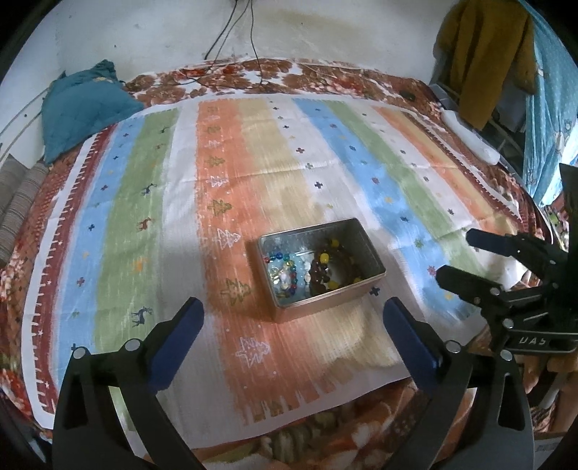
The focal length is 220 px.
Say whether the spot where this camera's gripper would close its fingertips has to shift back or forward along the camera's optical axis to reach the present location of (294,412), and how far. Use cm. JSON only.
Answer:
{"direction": "forward", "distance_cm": 4.0}

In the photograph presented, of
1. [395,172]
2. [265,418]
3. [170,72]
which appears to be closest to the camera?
[265,418]

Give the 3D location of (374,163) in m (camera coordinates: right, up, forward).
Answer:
(0.198, 0.181, 0.492)

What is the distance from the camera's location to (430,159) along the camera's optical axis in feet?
1.920

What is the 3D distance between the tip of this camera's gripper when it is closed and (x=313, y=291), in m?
0.165

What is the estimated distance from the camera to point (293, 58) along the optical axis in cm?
79.6

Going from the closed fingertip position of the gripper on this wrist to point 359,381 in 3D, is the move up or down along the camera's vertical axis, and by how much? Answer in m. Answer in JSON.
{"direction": "down", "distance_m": 0.110}

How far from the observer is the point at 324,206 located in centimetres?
38.7

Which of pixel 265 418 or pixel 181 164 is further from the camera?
pixel 181 164

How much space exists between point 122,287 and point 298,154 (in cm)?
42.5

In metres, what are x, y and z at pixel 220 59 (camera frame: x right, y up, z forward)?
(-0.326, 0.802, 0.715)

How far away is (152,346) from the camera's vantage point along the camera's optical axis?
2.63 inches

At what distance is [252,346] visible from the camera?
237 mm

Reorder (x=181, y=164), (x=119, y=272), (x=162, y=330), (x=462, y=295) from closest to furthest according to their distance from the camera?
1. (x=162, y=330)
2. (x=462, y=295)
3. (x=119, y=272)
4. (x=181, y=164)

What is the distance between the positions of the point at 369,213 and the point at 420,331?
341mm

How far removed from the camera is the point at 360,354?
0.790 feet

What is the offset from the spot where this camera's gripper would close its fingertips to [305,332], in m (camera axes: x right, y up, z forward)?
(0.015, -0.082, 0.130)

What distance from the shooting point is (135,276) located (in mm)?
259

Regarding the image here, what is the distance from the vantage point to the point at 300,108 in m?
0.614

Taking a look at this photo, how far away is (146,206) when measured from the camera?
1.087 ft

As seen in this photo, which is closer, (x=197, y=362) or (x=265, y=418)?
(x=265, y=418)

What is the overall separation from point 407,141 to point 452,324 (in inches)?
23.61

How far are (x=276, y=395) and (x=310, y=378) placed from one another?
0.144 ft

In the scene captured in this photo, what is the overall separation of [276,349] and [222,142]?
17.19 inches

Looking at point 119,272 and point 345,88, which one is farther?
point 345,88

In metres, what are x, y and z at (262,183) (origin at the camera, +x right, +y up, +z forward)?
(-0.057, 0.101, 0.400)

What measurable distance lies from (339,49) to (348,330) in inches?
47.23
